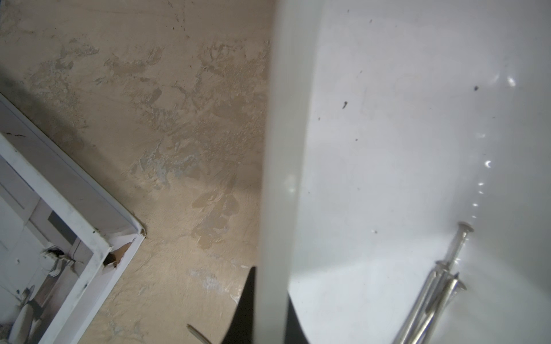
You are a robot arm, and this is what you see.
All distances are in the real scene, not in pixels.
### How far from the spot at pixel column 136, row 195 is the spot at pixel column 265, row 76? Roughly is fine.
0.18 metres.

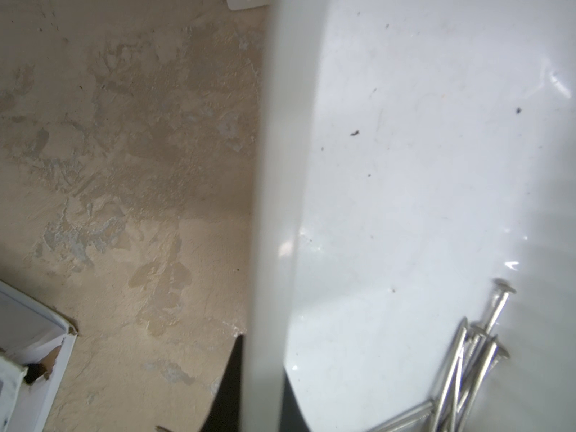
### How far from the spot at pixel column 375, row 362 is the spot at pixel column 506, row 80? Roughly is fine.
0.14 metres.

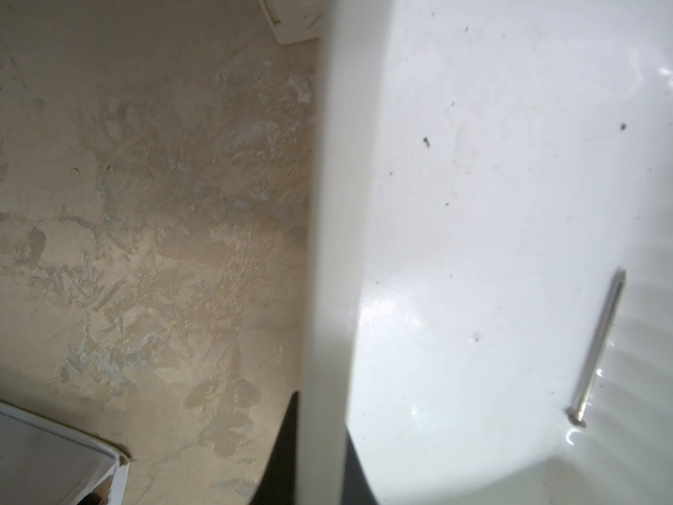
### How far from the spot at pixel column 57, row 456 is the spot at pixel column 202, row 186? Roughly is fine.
0.18 metres.

